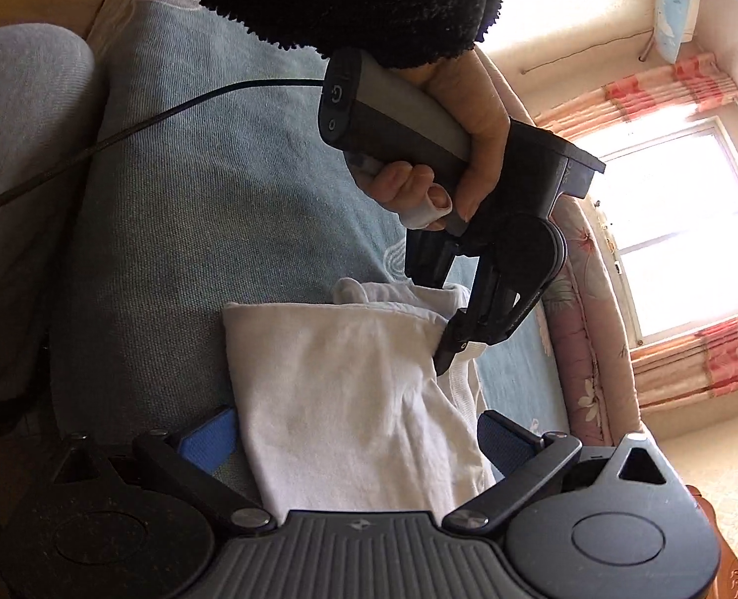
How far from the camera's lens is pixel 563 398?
898mm

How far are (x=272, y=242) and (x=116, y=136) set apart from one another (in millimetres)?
104

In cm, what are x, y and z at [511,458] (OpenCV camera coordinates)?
(4.5, 4.9, 10.2)

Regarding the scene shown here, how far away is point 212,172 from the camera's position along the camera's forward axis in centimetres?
17.7

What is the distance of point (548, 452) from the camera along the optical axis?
3.02 inches

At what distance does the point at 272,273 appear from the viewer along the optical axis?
0.625 ft

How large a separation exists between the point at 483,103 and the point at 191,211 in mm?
152

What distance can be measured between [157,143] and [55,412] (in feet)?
0.443

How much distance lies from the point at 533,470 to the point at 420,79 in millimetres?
163

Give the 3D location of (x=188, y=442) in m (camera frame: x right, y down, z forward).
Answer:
(-0.050, 0.039, 0.088)

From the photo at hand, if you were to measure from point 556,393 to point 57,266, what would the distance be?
935 mm

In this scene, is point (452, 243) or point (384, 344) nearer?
point (384, 344)

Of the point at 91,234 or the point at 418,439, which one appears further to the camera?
the point at 418,439

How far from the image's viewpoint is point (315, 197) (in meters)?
0.240

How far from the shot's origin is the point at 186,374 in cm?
13.6

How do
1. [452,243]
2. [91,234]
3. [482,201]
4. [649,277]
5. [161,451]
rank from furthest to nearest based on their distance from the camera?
1. [649,277]
2. [452,243]
3. [482,201]
4. [91,234]
5. [161,451]

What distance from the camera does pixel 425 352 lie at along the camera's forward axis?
0.250 metres

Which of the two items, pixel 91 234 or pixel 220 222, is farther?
pixel 220 222

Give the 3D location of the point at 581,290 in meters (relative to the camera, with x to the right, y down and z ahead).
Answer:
(0.599, -0.036, 0.920)

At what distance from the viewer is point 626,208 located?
7.096 ft

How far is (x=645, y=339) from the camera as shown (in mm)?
2038

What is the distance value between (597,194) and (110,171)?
2.870 meters

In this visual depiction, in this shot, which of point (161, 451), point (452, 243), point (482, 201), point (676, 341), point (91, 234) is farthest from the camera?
point (676, 341)
